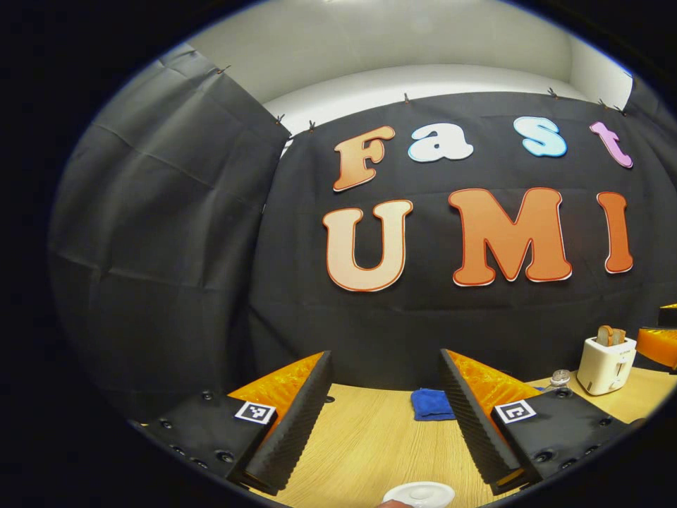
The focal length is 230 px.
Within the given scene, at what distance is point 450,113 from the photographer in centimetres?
73.9

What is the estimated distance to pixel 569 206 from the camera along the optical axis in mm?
385

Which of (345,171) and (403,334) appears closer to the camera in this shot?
(403,334)

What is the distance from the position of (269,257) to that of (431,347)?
0.716 metres

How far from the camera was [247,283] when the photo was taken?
34.42 inches

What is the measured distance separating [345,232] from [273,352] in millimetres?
620

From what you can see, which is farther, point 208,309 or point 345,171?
point 345,171

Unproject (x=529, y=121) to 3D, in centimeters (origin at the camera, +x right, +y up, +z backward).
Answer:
(73.5, 64.7, -51.3)

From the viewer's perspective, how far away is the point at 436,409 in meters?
0.399

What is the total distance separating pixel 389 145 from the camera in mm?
843

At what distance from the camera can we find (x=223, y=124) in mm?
791

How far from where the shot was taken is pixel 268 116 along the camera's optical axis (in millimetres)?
1065

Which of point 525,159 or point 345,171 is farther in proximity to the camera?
point 345,171

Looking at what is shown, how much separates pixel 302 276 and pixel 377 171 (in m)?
0.542

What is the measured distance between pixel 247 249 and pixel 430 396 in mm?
877

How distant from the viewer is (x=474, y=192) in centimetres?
59.3

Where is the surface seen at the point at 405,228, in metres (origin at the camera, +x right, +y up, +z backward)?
(0.212, 0.092, -0.696)

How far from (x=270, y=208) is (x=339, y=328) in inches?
26.11

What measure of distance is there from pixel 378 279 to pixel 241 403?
0.650 metres

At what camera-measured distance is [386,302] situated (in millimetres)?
670

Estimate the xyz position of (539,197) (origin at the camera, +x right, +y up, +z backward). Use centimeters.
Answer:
(59.1, 20.4, -45.9)
